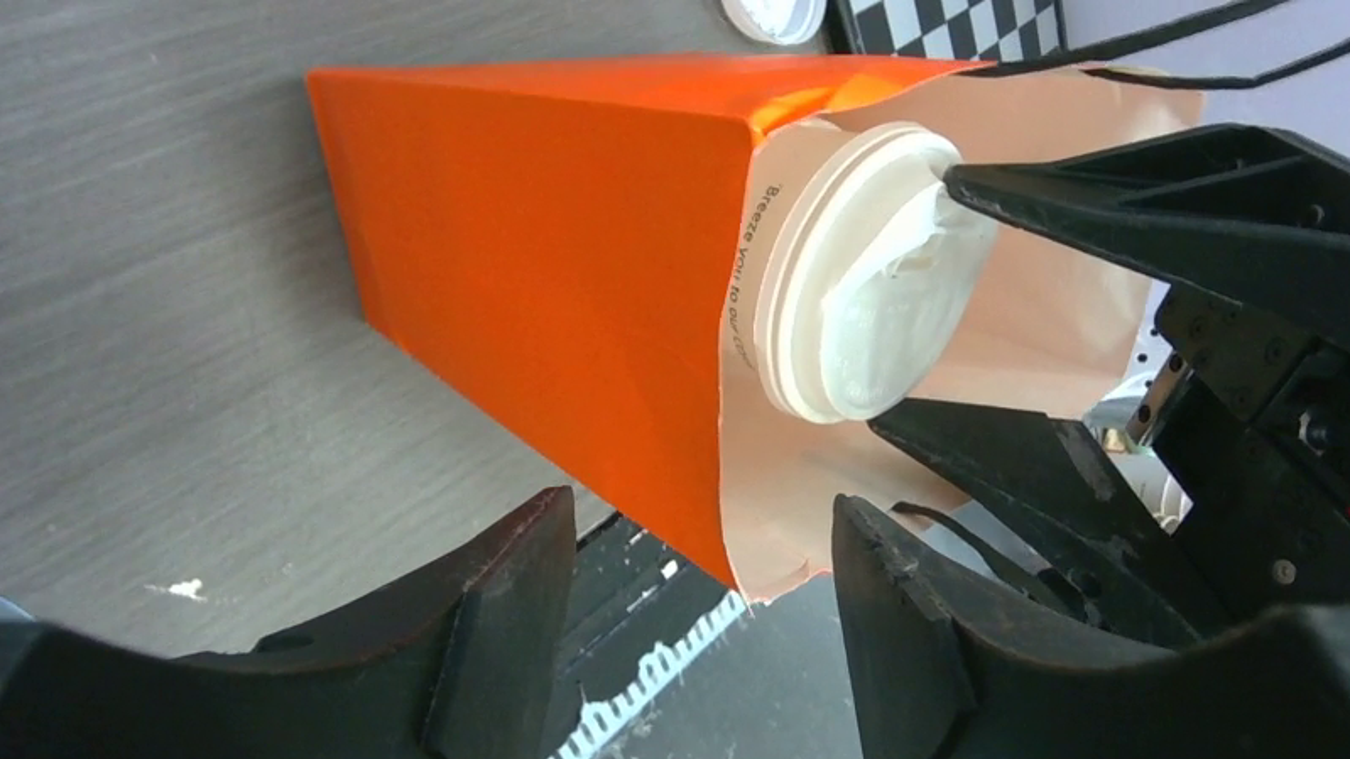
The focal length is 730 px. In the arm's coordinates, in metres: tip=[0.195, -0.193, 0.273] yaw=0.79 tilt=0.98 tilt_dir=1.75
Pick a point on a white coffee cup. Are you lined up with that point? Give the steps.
White coffee cup: pixel (864, 252)
Spot straight below the gripper: (351, 396)
Offset right in the picture ~ 0.058 m
Offset up in the picture ~ 0.053 m
Picture right, in the arm's axes = (cos(yaw), sin(yaw)) = (cos(0.79), sin(0.79)) = (0.704, 0.710)
Picture up, in the arm's axes = (-sin(yaw), cos(yaw)) = (-0.710, 0.704)
Move = offset right * picture right + offset up * picture up = 0.058 * (0.704, 0.710) + 0.053 * (-0.710, 0.704) = (0.003, 0.078) m
Target = tip + move = (0.195, -0.193) + (0.003, 0.078) = (0.198, -0.115) m
Length of the move = sqrt(0.003**2 + 0.078**2) = 0.078 m
Lined up (within 0.02 m)? 0.078 >= 0.02, so no
